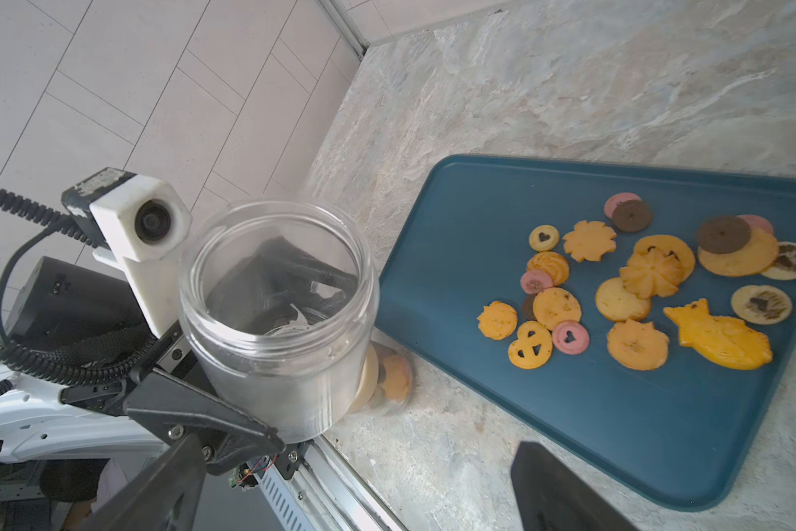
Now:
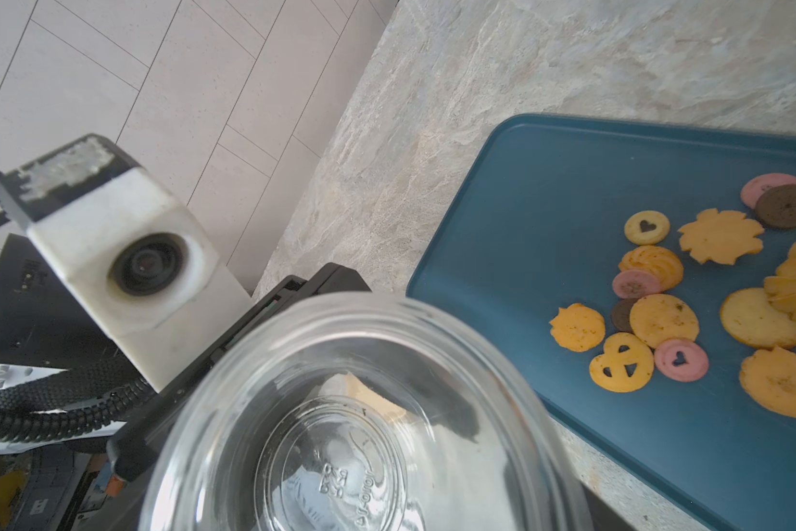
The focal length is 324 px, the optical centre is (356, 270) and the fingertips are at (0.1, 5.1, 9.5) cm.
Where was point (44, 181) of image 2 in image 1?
[90, 187]
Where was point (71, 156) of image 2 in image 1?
[101, 176]
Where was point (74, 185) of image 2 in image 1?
[107, 186]
